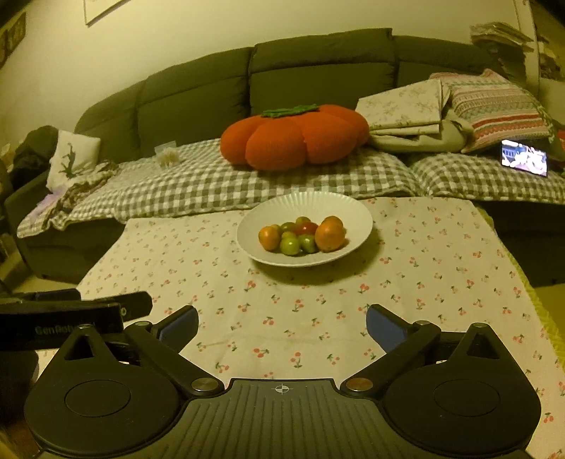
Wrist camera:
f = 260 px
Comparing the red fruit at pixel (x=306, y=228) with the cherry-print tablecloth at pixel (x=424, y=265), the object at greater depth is the red fruit.
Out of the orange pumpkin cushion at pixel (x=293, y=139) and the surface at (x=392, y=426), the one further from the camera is the orange pumpkin cushion at pixel (x=293, y=139).
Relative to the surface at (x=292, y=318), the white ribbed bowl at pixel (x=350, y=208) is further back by 128 mm.
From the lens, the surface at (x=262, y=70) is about 907 mm away.
